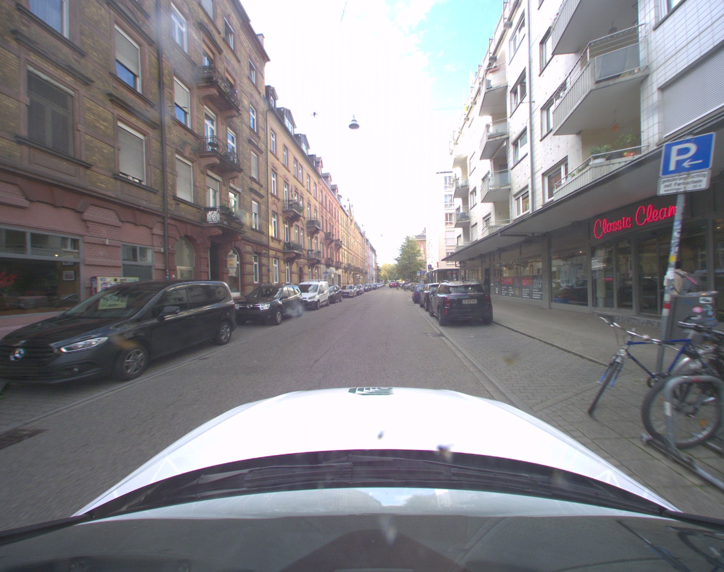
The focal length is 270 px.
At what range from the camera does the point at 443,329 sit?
347 inches

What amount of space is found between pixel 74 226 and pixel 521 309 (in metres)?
16.6

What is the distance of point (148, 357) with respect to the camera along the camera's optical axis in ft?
17.2

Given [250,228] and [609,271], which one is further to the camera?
[250,228]

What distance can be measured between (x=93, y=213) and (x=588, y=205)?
1537 cm

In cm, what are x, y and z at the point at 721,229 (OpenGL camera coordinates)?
(781, 120, -596)

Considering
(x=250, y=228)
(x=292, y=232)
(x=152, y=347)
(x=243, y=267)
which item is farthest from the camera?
(x=292, y=232)

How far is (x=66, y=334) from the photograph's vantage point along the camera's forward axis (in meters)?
4.29

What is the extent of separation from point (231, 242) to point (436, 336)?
42.0 feet

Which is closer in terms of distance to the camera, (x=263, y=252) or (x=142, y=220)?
(x=142, y=220)

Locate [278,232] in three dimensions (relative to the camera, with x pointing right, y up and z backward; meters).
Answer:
(-7.45, 4.31, -22.68)

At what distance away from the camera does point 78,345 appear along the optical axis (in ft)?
14.4

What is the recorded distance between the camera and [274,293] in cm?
1344

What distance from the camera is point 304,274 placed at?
94.1 ft

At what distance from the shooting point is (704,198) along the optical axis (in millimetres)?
5952

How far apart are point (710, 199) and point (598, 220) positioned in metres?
3.06

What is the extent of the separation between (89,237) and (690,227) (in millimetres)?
16950

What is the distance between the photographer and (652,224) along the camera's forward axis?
704 centimetres

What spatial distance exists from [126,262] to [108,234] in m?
1.03

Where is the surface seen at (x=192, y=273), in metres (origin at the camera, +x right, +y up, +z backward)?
(-8.48, 0.54, -13.16)

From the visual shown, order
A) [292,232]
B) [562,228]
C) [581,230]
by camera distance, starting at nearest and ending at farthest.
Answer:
1. [581,230]
2. [562,228]
3. [292,232]

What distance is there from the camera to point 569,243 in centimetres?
1066

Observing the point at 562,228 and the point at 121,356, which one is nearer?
the point at 121,356
